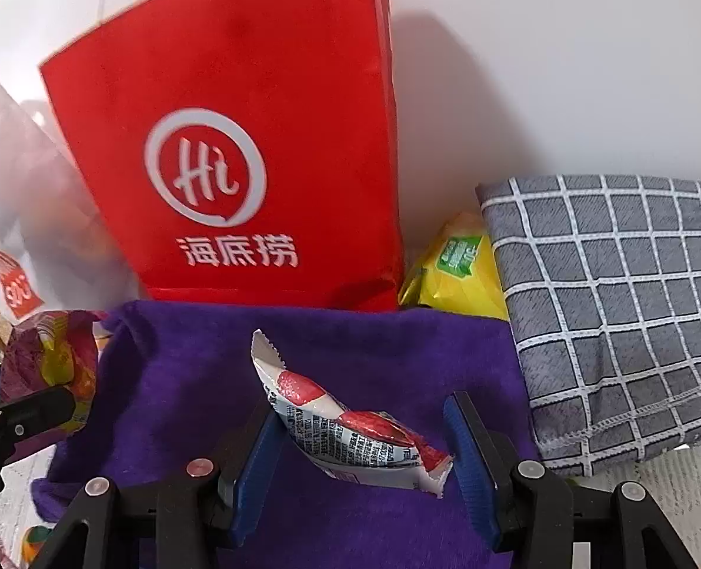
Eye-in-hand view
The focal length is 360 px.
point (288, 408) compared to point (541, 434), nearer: point (288, 408)
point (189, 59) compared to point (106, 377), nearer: point (189, 59)
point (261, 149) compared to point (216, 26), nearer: point (216, 26)
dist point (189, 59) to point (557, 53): 26.2 centimetres
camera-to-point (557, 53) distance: 21.0 centimetres
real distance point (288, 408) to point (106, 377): 24.8 centimetres
